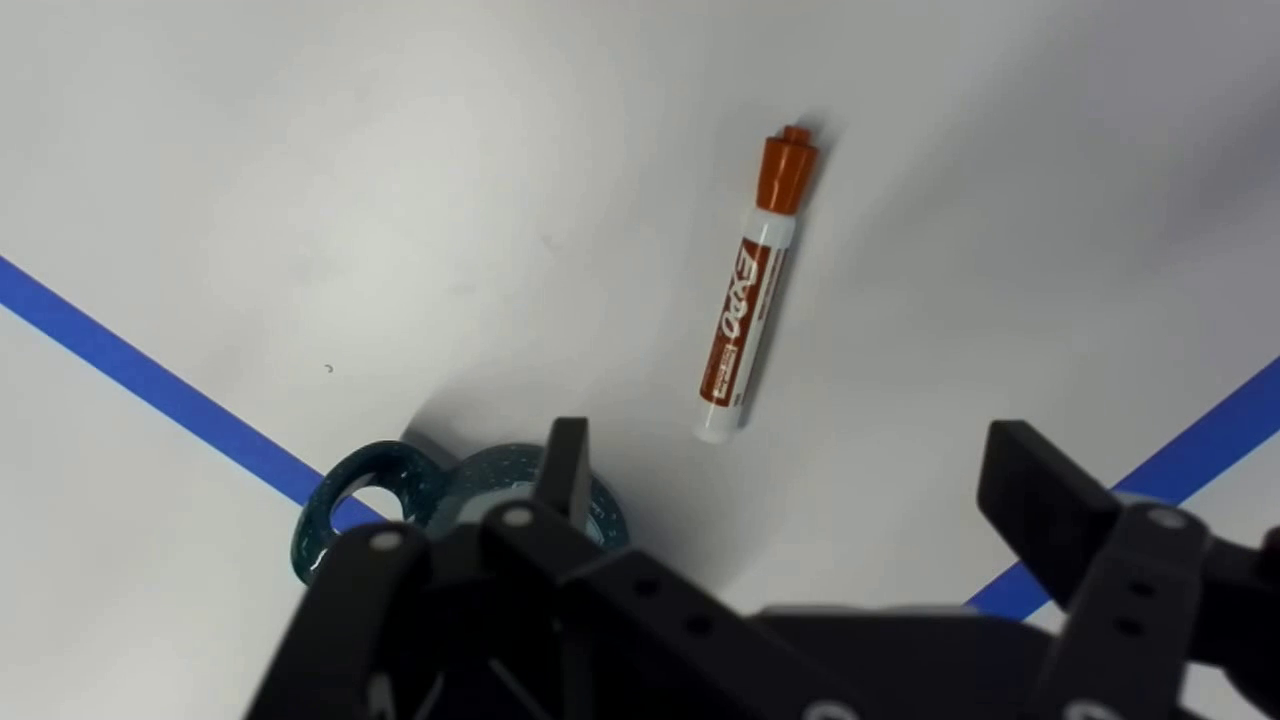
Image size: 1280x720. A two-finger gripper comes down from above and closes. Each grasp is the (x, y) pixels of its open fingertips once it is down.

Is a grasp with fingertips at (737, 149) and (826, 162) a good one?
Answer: No

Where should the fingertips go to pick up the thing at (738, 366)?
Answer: [[698, 287], [800, 312]]

